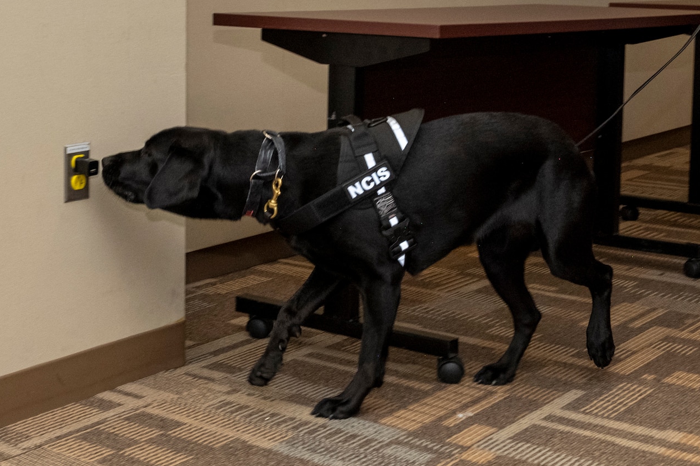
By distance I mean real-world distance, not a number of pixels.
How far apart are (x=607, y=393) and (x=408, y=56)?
0.97m

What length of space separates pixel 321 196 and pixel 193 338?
35.0 inches

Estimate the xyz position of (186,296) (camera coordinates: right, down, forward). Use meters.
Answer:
(-0.54, 0.21, 3.29)

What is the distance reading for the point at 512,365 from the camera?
100 inches

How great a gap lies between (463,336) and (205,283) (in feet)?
3.31

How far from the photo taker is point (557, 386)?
8.25 ft

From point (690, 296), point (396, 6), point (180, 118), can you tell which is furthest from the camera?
point (396, 6)

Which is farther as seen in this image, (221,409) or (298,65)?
(298,65)

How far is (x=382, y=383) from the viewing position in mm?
2427

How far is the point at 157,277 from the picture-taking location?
2510mm

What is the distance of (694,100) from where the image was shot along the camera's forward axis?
432 centimetres

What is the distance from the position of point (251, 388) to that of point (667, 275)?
180cm

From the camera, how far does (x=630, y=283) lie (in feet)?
11.4

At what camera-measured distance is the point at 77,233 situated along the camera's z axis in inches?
89.5

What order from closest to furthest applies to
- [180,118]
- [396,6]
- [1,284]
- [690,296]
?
[1,284]
[180,118]
[690,296]
[396,6]

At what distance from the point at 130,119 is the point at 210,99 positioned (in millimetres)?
1071

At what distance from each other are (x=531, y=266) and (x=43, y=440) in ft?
6.88

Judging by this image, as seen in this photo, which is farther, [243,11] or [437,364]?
[243,11]

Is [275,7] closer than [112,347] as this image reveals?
No

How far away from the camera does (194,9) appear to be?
10.7ft

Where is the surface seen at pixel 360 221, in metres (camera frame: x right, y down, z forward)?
(0.02, -0.03, 2.19)

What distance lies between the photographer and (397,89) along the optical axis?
2890 mm

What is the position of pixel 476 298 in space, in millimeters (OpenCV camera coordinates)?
(418, 218, 3284)
